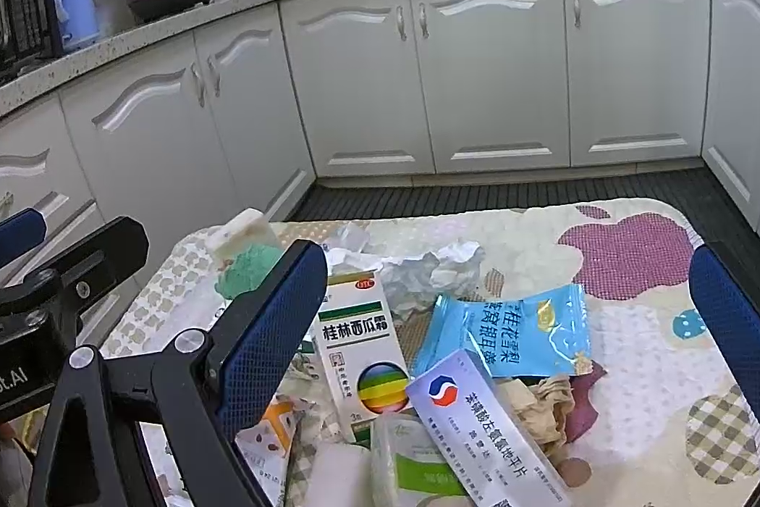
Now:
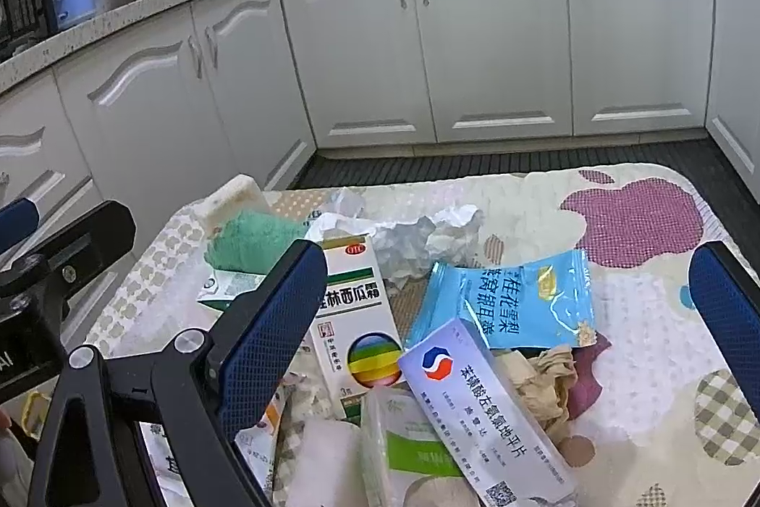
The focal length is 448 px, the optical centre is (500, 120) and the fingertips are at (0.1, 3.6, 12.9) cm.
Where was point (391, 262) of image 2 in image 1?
[396, 295]
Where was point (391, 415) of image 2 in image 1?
[400, 439]
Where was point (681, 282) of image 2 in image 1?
[674, 311]
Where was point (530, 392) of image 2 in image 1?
[531, 417]
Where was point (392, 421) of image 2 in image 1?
[400, 445]
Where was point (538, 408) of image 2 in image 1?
[538, 432]
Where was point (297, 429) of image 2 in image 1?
[308, 453]
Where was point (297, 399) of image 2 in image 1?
[306, 424]
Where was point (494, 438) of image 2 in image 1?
[497, 460]
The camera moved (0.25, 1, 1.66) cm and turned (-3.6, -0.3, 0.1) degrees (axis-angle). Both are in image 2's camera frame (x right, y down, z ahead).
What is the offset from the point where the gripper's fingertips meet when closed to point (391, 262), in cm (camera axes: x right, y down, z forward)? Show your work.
Same point in image 1: (396, 295)
Lens distortion: too large to triangulate
Estimated depth ≈ 29.8 cm
Right of the camera ≈ -7.7 cm
Down from the camera ≈ 10.0 cm
From the fingertips = (right, down, depth) - fingertips = (-7.7, 10.0, 29.8) - (0.1, 3.6, 12.9) = (-7.8, 6.4, 16.9) cm
Between the fingers? no
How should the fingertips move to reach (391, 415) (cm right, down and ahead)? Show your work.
Same point in image 1: (400, 439)
Lens distortion: too large to triangulate
Estimated depth ≈ 19.2 cm
Right of the camera ≈ -5.7 cm
Down from the camera ≈ 15.4 cm
From the fingertips = (right, down, depth) - fingertips = (-5.7, 15.4, 19.2) - (0.1, 3.6, 12.9) = (-5.8, 11.8, 6.3) cm
Between the fingers? no
